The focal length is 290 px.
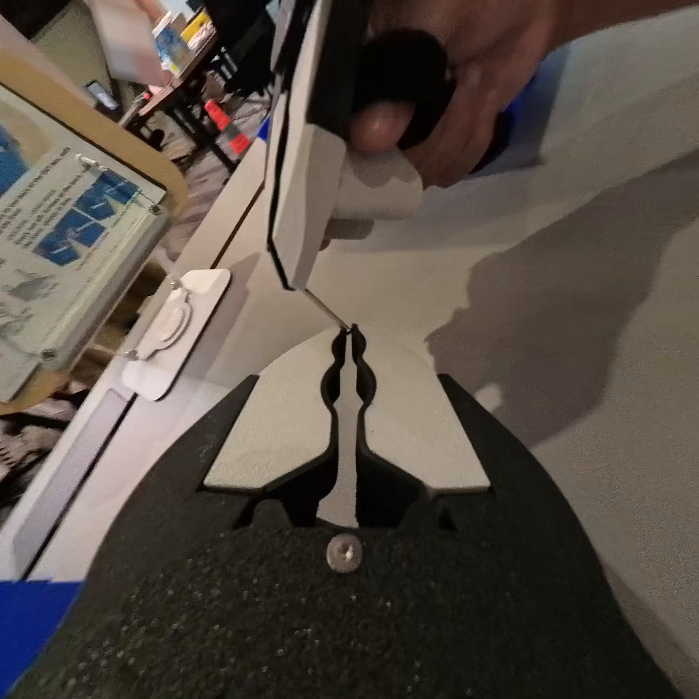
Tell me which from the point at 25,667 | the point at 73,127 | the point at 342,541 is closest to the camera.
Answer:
the point at 342,541

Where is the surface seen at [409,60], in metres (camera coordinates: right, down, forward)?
(0.020, -0.098, 0.100)

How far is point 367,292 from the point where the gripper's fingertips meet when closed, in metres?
0.165

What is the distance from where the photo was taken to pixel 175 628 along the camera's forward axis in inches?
1.62

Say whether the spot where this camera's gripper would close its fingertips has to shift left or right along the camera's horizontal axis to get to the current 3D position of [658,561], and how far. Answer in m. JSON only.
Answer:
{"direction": "right", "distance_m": 0.141}

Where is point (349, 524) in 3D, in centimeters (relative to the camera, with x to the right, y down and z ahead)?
(0.0, 12.5, 20.9)

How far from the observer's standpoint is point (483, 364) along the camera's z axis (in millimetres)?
210

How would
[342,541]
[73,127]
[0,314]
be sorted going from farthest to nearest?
[73,127] → [0,314] → [342,541]

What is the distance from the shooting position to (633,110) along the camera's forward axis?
0.788 feet

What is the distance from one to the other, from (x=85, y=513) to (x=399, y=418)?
0.503 meters

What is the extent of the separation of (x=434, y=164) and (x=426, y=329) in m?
0.126

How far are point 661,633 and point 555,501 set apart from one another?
142mm

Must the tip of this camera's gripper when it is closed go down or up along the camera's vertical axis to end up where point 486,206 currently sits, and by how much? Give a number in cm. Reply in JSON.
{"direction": "up", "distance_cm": 12.3}

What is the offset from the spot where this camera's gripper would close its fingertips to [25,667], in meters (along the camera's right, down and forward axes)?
(-0.211, 0.218, 0.049)

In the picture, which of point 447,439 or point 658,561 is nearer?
point 447,439

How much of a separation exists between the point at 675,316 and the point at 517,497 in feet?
0.635

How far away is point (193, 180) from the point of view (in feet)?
11.923

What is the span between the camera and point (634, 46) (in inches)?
10.55

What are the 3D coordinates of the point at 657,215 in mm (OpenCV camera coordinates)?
(207, -90, 197)

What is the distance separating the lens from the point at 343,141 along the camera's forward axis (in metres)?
0.100

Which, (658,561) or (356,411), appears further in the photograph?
(356,411)

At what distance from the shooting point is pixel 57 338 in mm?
293

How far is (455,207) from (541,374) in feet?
0.613

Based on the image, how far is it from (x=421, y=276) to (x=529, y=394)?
138mm

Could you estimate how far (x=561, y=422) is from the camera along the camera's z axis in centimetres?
17.3

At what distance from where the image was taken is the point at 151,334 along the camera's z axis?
499 millimetres

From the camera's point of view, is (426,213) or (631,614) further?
(426,213)
